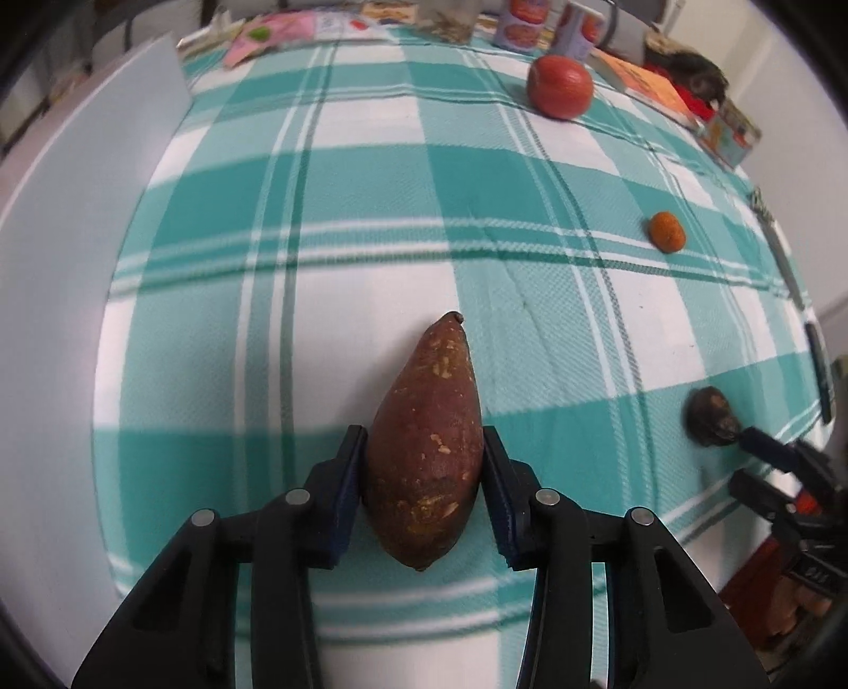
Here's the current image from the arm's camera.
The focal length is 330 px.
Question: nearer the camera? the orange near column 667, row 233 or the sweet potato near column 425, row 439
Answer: Looks like the sweet potato.

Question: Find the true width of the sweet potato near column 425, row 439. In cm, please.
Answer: 3.6 cm, roughly.

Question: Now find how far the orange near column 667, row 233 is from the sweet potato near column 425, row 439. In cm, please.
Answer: approx 22.5 cm

